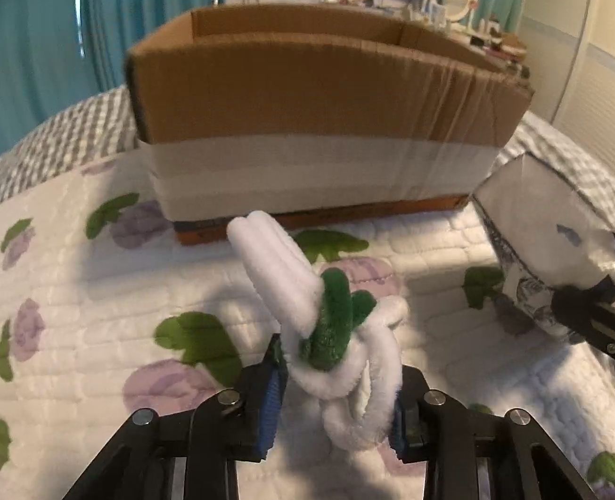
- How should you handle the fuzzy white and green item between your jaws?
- Grip it gently, because it looks soft and could be squashed or bent out of shape.
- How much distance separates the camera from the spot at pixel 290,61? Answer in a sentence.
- The camera is 8.9 centimetres from the spot at pixel 290,61.
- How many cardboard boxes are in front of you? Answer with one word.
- One
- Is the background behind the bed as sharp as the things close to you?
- No, the background looks softer and blurrier than the things nearby.
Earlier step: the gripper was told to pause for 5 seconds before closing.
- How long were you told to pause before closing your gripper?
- 5 seconds
